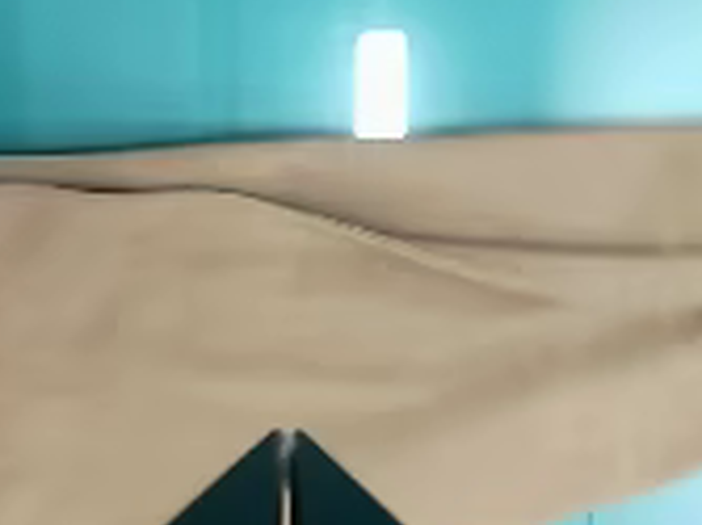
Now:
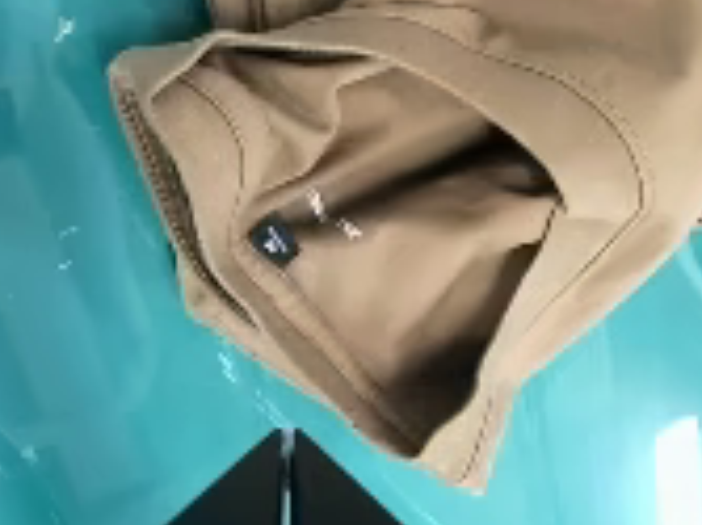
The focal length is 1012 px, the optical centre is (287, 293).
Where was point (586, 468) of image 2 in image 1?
out of view
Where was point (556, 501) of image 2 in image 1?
out of view
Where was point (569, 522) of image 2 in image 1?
out of view
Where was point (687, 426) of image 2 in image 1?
out of view
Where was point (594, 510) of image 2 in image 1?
out of view
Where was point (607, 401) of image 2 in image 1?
out of view
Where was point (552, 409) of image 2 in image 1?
out of view
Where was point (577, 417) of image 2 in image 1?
out of view
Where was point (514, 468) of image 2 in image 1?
out of view
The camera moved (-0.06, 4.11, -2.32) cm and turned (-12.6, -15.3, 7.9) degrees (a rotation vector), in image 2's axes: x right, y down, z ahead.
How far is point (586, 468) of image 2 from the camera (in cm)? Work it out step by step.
In image 1: out of view, so can't triangulate
Estimated depth ≈ 45.2 cm
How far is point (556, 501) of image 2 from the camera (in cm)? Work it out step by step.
In image 1: out of view, so can't triangulate
Estimated depth ≈ 45.2 cm
